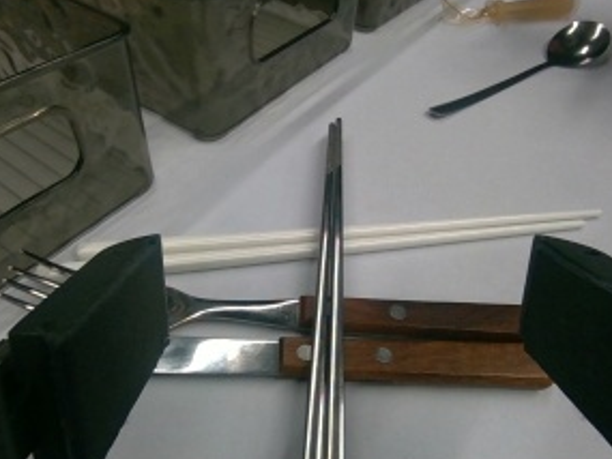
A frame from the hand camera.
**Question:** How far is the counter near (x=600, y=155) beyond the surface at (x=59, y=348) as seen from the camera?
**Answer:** Approximately 211 mm.

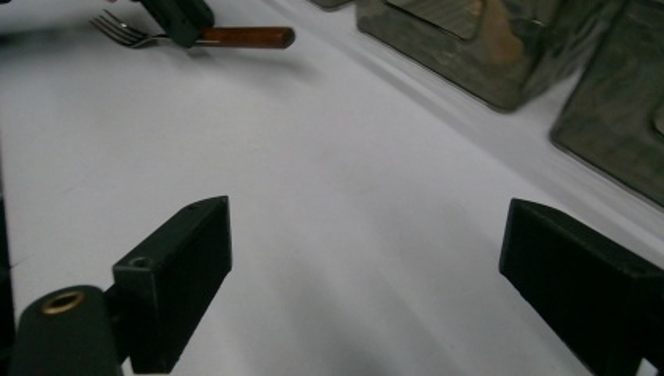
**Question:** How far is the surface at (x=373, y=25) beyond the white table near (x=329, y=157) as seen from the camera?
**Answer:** Approximately 65 mm.

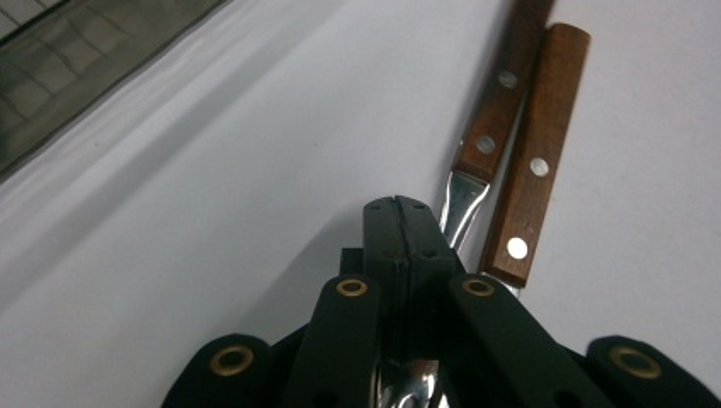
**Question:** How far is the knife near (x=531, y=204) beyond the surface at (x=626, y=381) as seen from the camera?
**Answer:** Approximately 61 mm.

